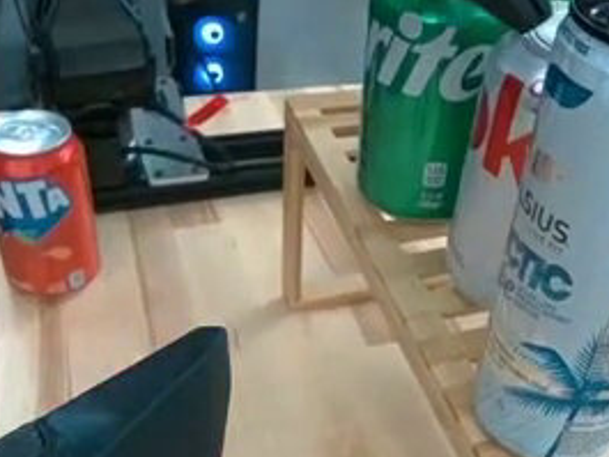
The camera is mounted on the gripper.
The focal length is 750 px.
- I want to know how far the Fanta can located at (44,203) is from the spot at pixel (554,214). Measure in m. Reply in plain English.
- Around 0.386 meters.
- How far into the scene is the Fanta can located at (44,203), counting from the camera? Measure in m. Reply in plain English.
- Maybe 0.507 meters.
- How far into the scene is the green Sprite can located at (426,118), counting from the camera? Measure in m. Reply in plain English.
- The depth is 0.326 meters.
